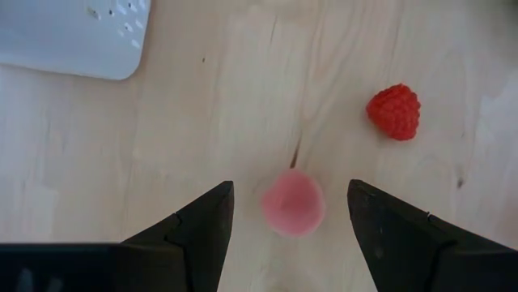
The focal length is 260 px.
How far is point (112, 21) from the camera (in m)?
0.125
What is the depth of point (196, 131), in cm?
15.3
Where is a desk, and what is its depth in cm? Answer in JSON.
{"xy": [243, 97], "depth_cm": 14.9}
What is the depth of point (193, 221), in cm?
7.2
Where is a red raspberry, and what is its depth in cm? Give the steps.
Pixel: (394, 112)
Edge pixels: (378, 92), (416, 130)
Size in pixels = sqrt((416 - 378)^2 + (130 - 92)^2) = 54 px
Actual size ≈ 2.6 cm
Distance = focal length * actual size / size in pixels = 260 * 2.6 / 54 = 12.5 cm
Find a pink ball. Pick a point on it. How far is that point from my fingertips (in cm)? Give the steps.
Where the fingertips would meet: at (285, 194), depth ≈ 11.0 cm
Pink ball: at (293, 202), depth ≈ 12.8 cm
Forward = object depth - fingertip depth = 12.8 - 11.0 = 1.8 cm
Right of the fingertips ≈ 0.5 cm
Down from the fingertips ≈ 0.7 cm
Total distance = sqrt(forward^2 + right^2 + down^2) = sqrt(1.8^2 + 0.5^2 + 0.7^2) = 2.0 cm
